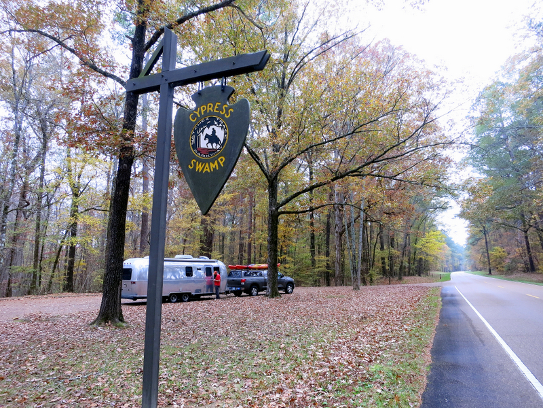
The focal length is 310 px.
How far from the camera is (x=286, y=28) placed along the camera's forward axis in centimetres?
1488

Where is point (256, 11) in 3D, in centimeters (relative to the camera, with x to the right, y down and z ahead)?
(-60, -790, 1269)

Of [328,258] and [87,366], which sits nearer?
[87,366]

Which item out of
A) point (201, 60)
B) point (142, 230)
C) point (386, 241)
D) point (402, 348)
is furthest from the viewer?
point (386, 241)

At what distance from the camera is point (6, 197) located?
15.2 metres

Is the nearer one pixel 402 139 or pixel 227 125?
pixel 227 125

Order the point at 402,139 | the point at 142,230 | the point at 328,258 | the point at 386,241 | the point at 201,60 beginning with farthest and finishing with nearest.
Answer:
the point at 386,241 > the point at 328,258 > the point at 142,230 > the point at 402,139 > the point at 201,60

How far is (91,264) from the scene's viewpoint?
3003cm

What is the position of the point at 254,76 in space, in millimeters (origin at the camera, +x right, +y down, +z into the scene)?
(-682, -5220, 12680)

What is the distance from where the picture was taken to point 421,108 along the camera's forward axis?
1261 cm

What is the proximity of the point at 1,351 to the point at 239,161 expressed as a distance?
40.7 feet

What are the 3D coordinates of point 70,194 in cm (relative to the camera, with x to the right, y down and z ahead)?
(-1312, -60, 2016)

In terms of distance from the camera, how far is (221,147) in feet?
8.09

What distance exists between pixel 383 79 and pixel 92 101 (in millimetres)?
13166

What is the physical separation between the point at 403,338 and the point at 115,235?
25.4ft

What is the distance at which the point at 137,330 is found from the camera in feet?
25.7

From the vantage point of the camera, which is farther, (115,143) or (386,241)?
(386,241)

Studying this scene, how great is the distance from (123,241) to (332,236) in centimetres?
3084

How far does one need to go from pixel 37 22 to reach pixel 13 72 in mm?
9929

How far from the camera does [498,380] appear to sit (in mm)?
4566

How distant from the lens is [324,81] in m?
12.5

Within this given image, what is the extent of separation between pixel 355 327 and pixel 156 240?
285 inches

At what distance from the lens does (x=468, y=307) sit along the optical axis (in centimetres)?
1204
